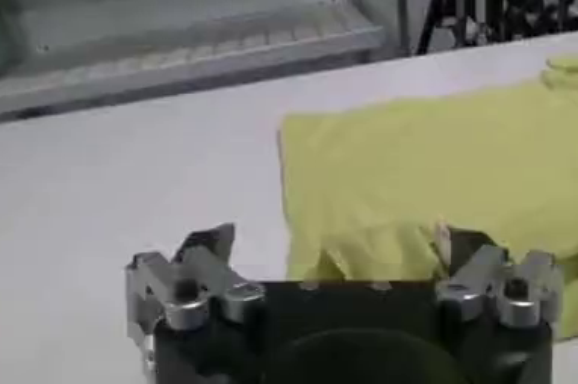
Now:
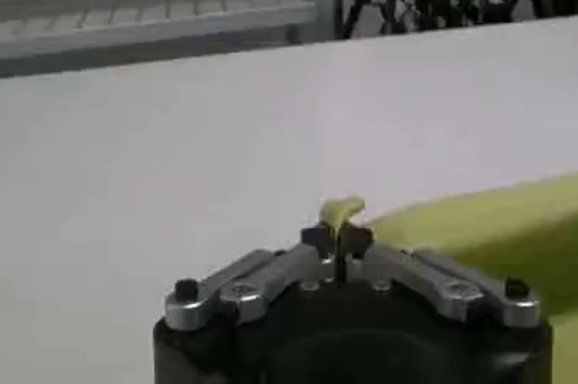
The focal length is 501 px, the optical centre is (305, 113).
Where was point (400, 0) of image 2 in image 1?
[471, 20]
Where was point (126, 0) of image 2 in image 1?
[205, 38]
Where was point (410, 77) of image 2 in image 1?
[470, 89]
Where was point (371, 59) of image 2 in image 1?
[430, 74]
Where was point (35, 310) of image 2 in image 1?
[103, 304]
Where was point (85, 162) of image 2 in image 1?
[155, 178]
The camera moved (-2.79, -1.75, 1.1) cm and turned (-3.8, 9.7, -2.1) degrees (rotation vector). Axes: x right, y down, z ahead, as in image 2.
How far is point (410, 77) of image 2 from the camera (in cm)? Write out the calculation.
Same point in image 1: (470, 89)
Lens distortion: small
Corrected for the turn = (470, 89) rotated by (3.8, -9.7, 2.1) degrees = (382, 61)
Shift in x = 382 - 410 = -28 px
Pixels from centre = 382 - 305 = 77 px
Depth = (focal length × move right - pixels from centre × move ahead) / shift = (501 × (-2.79) - 77 × 1.1) / (-28) = (-1397.79 - 84.7) / (-28) = -1482.49 / (-28) = 52.9 cm
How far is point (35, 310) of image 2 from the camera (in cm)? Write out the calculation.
Same point in image 1: (103, 304)
Lens distortion: small
Corrected for the turn = (103, 304) rotated by (3.8, -9.7, 2.1) degrees = (-5, 272)
Shift in x = -5 - 35 = -40 px
Pixels from centre = -5 - 305 = -310 px
Depth = (focal length × move right - pixels from centre × move ahead) / shift = (501 × (-2.79) - (-310) × 1.1) / (-40) = (-1397.79 - (-341)) / (-40) = -1056.79 / (-40) = 26.4 cm
